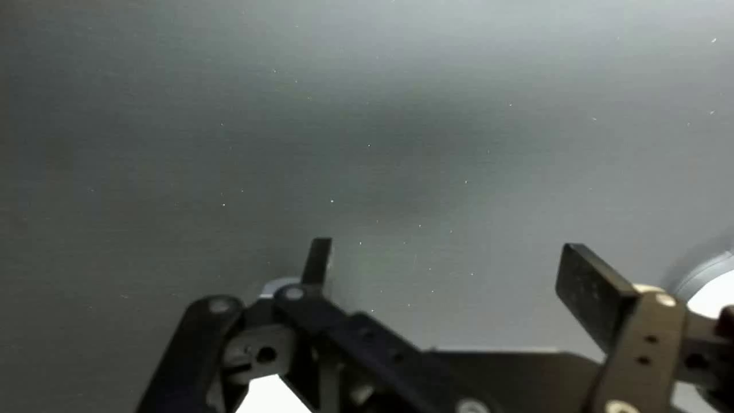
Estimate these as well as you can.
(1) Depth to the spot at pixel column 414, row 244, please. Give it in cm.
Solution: 48.6 cm
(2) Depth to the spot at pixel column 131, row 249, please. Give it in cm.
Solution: 50.2 cm
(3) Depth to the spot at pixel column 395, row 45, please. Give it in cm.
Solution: 39.8 cm
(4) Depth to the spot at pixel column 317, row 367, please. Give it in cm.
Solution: 10.0 cm
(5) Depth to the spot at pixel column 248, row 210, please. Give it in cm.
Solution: 47.5 cm
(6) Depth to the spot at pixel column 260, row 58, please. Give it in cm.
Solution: 40.8 cm
